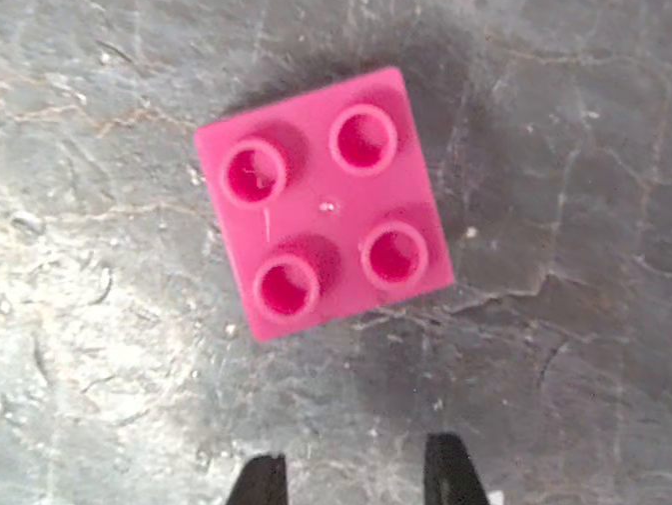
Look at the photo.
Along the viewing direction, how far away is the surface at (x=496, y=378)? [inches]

5.0 in

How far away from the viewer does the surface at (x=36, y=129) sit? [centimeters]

11.6 cm

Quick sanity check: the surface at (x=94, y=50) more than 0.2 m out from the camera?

nope

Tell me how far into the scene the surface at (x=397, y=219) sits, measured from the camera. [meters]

0.098 m

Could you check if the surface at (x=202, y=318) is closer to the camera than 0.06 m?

nope

